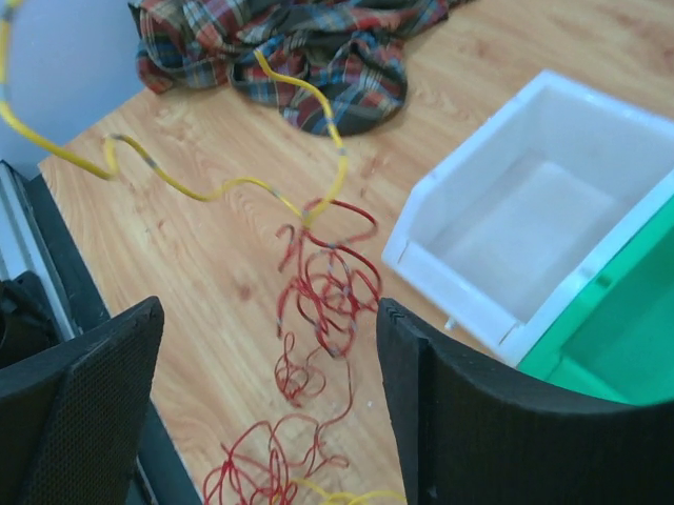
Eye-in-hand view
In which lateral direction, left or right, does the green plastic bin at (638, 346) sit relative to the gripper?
Right
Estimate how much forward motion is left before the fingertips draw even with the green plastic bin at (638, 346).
64 millimetres
